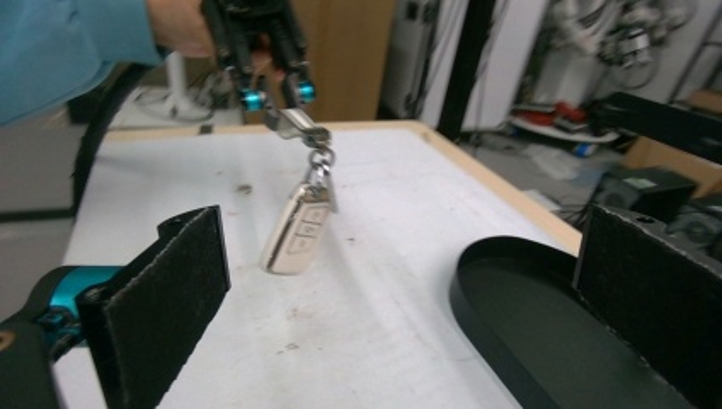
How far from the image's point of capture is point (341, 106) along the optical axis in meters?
2.083

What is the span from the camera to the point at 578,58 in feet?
8.777

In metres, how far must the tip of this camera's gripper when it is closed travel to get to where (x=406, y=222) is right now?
0.333

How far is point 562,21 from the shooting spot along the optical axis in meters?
2.305

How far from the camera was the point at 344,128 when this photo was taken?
0.702 meters

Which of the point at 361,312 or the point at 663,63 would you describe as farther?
the point at 663,63

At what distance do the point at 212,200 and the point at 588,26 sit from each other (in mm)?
2923

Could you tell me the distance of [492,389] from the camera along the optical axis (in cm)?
26.8

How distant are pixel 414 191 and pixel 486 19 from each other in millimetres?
979

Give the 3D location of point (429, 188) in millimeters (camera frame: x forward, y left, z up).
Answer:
(527, -99, 22)

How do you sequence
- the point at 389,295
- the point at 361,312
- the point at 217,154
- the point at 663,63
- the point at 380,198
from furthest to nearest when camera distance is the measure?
1. the point at 663,63
2. the point at 217,154
3. the point at 380,198
4. the point at 389,295
5. the point at 361,312

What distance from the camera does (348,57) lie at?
194.3 centimetres

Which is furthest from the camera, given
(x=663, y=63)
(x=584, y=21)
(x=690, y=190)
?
(x=663, y=63)

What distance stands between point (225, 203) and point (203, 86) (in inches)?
82.66

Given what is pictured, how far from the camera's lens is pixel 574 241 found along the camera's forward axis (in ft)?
1.594

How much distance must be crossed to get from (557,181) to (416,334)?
2198 mm

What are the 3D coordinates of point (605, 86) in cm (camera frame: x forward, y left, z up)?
(294.4, -196.2, 94.5)

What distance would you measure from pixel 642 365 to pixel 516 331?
0.102 m

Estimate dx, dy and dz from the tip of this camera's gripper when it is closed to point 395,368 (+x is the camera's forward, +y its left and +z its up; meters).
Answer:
(0.160, -0.017, -0.115)

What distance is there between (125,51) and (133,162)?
18.7cm

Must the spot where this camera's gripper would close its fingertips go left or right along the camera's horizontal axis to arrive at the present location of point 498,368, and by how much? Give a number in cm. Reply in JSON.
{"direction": "right", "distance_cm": 9.4}

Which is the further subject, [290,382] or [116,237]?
[116,237]

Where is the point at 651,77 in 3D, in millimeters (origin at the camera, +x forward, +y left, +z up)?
(2739, -2169, 943)

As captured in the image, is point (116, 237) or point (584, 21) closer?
point (116, 237)

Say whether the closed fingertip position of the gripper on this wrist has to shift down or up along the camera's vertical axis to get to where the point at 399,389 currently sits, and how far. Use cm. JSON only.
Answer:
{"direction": "down", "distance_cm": 12.4}

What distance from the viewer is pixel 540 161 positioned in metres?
2.425

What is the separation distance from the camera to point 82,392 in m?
0.230
